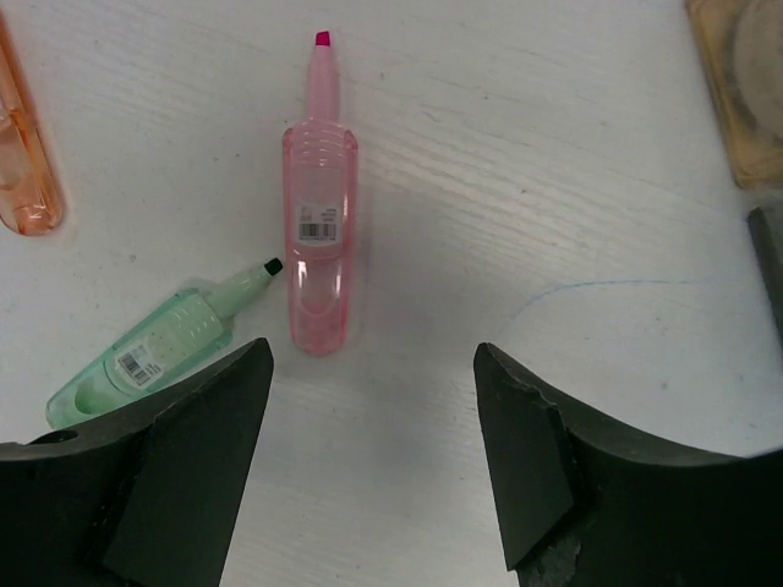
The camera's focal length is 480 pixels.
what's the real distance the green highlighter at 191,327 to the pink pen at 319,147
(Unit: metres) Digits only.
0.083
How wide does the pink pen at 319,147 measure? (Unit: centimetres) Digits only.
2.6
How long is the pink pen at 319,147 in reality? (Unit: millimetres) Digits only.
117
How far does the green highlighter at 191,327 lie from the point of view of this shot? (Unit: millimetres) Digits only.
182
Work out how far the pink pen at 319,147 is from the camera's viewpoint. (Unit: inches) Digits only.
6.6
